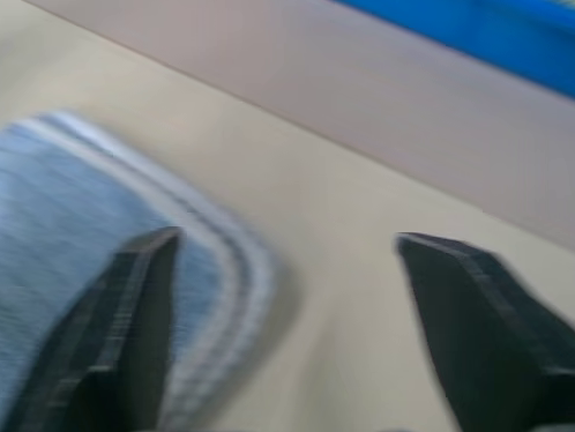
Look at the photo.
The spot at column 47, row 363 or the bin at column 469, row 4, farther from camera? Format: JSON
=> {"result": "bin at column 469, row 4"}
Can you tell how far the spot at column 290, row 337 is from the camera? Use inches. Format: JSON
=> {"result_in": 7.5}
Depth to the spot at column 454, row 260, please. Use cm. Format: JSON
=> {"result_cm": 8.3}
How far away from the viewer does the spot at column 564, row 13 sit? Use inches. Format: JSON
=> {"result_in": 12.2}
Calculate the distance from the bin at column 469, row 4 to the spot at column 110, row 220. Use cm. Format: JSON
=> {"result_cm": 29.9}
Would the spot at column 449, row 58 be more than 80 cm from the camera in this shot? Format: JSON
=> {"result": false}
